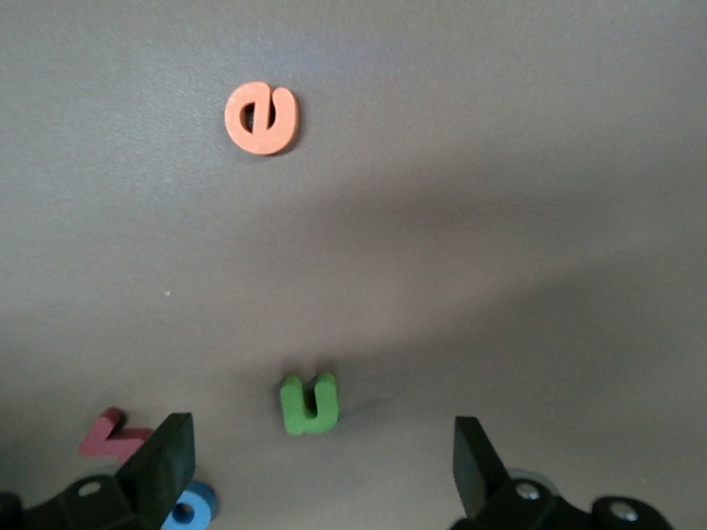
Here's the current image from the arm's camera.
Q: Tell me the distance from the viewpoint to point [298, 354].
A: around 18.9 cm
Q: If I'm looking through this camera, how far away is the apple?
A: not found
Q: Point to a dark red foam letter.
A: [104, 447]
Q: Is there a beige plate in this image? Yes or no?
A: no
